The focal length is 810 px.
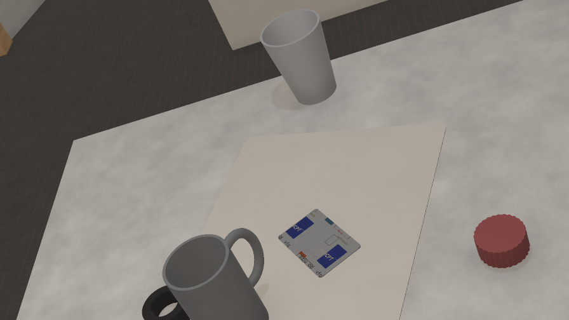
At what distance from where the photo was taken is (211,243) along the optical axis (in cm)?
76.0

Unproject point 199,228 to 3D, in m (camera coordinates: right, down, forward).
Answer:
(-0.097, 0.079, 0.927)

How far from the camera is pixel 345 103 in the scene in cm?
100.4

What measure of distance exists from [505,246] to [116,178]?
0.544 m

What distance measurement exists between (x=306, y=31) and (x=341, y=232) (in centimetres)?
30.5

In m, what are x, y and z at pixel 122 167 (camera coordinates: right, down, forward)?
(-0.217, 0.010, 1.079)

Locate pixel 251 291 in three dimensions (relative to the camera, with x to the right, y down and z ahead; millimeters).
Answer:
(-31, 124, 757)

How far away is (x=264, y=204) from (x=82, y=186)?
29.7 centimetres

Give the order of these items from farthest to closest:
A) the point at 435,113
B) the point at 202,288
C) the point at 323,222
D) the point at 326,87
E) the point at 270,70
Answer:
the point at 270,70, the point at 326,87, the point at 435,113, the point at 323,222, the point at 202,288

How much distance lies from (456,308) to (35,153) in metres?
2.308

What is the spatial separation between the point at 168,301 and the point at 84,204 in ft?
0.845

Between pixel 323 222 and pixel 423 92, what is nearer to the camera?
pixel 323 222

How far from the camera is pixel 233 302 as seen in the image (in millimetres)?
733

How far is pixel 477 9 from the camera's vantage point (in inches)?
97.26

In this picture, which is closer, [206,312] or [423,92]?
[206,312]

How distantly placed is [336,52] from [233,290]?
191.4cm

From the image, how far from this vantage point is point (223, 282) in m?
0.718

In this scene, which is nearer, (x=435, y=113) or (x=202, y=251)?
(x=202, y=251)

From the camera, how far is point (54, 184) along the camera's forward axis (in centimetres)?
259.7

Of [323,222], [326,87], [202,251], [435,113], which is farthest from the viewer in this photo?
[326,87]

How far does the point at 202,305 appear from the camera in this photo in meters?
0.722

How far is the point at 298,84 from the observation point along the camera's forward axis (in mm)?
1005

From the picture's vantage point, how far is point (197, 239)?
0.758 m
